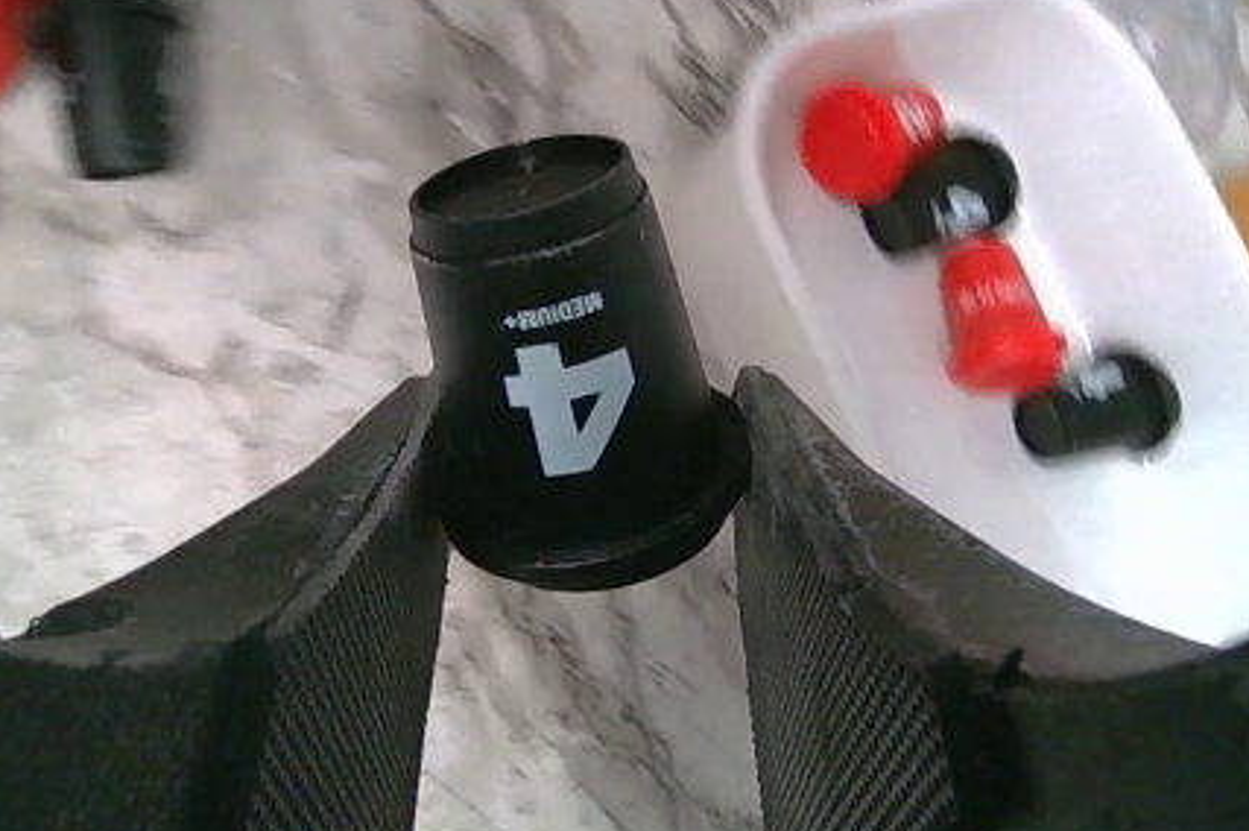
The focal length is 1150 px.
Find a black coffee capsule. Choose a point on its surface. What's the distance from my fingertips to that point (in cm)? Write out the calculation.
Where the fingertips would meet: at (567, 409), depth ≈ 14.9 cm
Black coffee capsule: at (589, 460), depth ≈ 11.3 cm
Forward = object depth - fingertip depth = 11.3 - 14.9 = -3.6 cm
Right of the fingertips ≈ 0.3 cm
Down from the fingertips ≈ 0.1 cm
Total distance = sqrt(forward^2 + right^2 + down^2) = sqrt((-3.6)^2 + 0.3^2 + 0.1^2) = 3.6 cm
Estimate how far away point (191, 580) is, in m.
0.082
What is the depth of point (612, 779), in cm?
29.2
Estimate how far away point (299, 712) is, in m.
0.068
